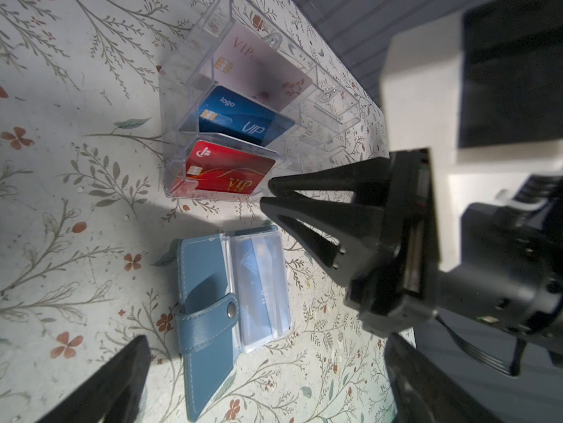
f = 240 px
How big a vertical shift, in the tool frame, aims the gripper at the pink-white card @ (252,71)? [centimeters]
up: 9.6 centimetres
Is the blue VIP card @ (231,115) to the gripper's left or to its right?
left
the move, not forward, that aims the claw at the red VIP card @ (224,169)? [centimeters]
left: 3.3 centimetres / up: 2.6 centimetres
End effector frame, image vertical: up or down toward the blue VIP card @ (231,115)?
up
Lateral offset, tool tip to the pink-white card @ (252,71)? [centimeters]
left: 0.7 centimetres
